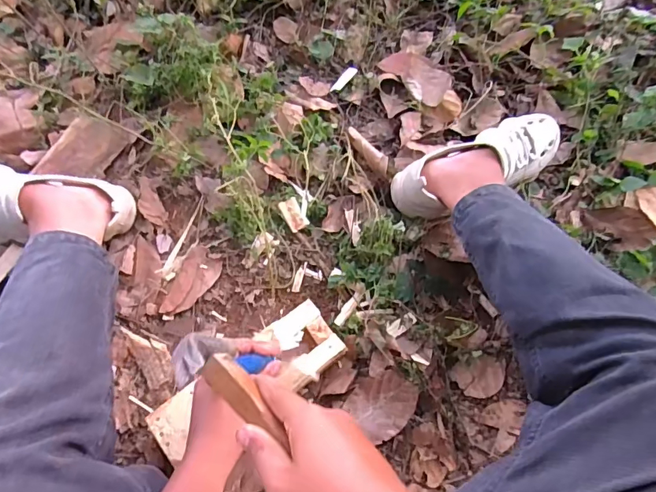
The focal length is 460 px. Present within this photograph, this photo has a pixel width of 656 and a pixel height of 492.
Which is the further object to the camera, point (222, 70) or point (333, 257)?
point (222, 70)

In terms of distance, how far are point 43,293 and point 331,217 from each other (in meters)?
0.41

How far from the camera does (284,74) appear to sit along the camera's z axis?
0.85 m

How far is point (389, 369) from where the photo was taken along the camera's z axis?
0.64 metres

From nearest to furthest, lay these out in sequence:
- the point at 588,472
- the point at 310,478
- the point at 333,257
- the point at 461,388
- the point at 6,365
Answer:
the point at 310,478, the point at 588,472, the point at 6,365, the point at 461,388, the point at 333,257

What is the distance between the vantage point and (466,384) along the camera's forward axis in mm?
664

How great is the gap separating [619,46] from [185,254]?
0.83m

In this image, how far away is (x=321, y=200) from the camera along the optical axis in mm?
754

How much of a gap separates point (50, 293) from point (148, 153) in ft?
1.09

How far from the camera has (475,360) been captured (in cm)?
67.5

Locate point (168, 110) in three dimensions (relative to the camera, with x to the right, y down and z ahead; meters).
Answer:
(-0.273, -0.232, 0.796)

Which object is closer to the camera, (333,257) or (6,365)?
(6,365)

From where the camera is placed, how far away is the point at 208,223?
2.499 ft

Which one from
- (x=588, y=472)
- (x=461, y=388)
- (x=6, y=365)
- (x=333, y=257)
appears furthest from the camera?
(x=333, y=257)

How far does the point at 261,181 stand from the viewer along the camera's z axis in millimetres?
758

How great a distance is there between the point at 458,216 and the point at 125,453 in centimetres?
56.5

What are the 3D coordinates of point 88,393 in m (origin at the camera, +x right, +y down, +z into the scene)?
(-0.252, 0.155, 0.491)

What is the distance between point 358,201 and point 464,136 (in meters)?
0.24

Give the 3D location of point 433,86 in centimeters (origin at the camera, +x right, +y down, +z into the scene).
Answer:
(18.5, -27.9, 81.1)

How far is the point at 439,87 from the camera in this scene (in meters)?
0.81

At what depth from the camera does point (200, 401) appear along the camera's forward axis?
48.9 centimetres

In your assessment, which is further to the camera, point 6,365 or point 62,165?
point 62,165

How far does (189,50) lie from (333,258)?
1.471ft
